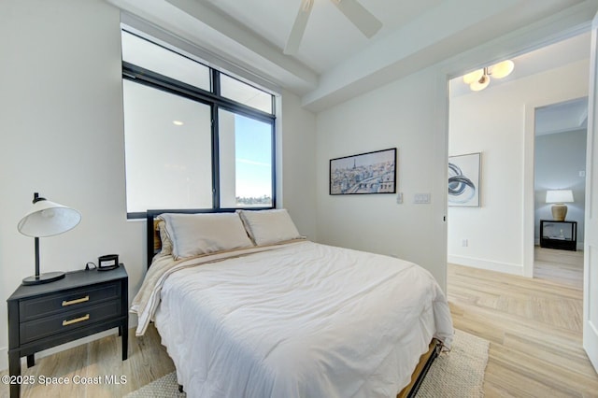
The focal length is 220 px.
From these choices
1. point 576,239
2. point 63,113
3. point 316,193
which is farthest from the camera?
point 576,239

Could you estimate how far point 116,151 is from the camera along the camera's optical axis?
1.92 metres

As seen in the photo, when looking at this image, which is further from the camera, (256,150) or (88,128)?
(256,150)

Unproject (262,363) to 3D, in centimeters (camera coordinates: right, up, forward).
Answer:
(-12, -54, 73)

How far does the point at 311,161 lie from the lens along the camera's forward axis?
374 cm

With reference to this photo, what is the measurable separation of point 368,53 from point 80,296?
137 inches

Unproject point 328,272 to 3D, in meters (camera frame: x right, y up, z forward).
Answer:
(0.21, -0.51, 1.54)

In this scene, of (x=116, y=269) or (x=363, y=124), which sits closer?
(x=116, y=269)

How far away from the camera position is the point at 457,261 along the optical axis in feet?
12.8

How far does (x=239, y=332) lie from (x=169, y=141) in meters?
2.19

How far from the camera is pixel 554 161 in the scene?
521cm

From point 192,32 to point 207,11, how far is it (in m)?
0.24

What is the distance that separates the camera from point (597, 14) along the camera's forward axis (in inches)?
60.8

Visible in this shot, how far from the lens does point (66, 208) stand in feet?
4.82

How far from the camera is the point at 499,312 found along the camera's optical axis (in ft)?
7.43

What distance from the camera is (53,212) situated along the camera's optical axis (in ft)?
4.90

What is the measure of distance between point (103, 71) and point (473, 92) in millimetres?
4989

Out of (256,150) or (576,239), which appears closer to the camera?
(256,150)

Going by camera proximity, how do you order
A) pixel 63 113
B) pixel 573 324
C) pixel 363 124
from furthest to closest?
pixel 363 124
pixel 573 324
pixel 63 113

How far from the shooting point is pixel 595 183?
1.54 m

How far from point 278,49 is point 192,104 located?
4.02 feet

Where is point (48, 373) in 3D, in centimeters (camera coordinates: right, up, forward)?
(-170, -118, 149)

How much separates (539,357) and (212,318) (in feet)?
7.74
